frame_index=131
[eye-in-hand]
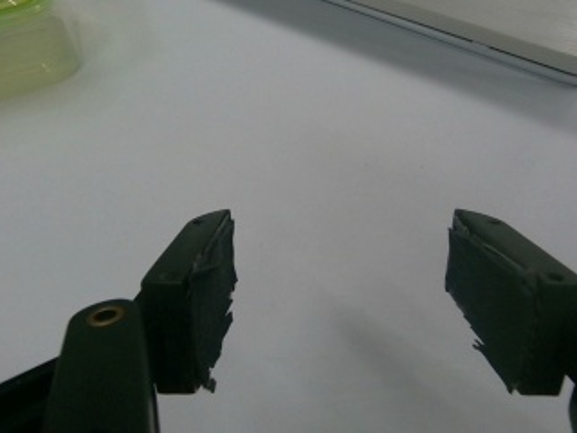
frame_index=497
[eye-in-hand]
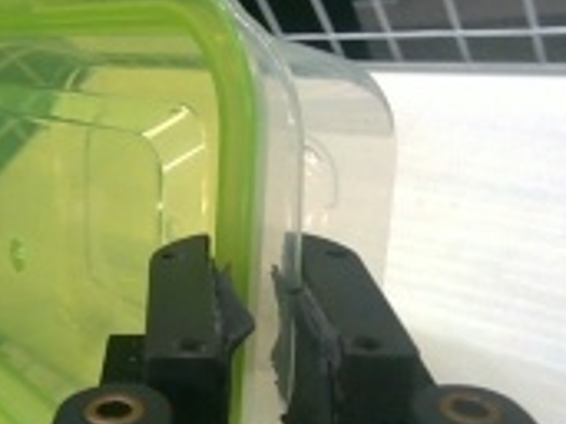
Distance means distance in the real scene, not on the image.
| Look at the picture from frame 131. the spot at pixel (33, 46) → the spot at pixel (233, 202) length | 0.155 metres |
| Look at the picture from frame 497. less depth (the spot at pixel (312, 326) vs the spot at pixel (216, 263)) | The spot at pixel (312, 326) |
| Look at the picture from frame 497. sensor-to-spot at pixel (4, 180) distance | 0.209 metres |
